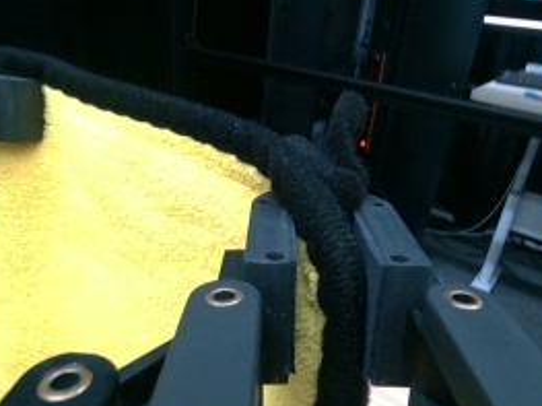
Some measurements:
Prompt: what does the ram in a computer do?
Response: holds data temporarily while programs run

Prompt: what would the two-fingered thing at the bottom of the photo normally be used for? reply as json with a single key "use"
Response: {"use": "gripping and holding objects"}

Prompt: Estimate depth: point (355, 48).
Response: around 1979 millimeters

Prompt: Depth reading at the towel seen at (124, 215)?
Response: around 156 millimeters

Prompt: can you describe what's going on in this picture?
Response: a dark two-fingered gripper is positioned around a thick, black, rope-like cord that looks looped or knotted near the fingertips. a fuzzy yellow cloth is spread out on the left, and the background is mostly dark with a small red light and some pale equipment on the right.

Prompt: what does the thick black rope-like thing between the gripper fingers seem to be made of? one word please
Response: fabric

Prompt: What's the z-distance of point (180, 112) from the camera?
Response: around 144 millimeters

